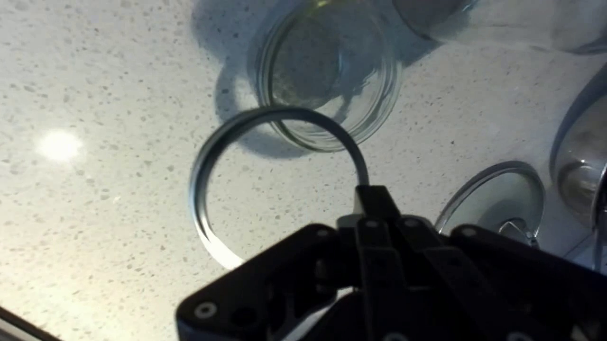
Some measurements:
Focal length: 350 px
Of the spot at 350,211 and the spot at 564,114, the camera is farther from the spot at 564,114.
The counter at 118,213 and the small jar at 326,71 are 0.171 m apart.
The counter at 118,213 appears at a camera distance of 0.229 m.
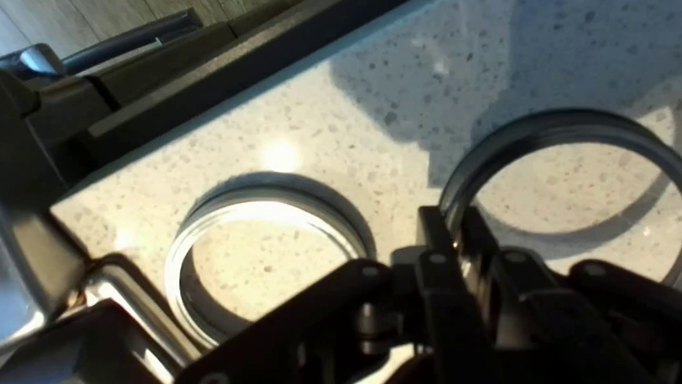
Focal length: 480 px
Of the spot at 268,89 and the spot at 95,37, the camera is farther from the spot at 95,37.
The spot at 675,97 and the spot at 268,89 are 0.155 m apart.
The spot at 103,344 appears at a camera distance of 0.200 m.
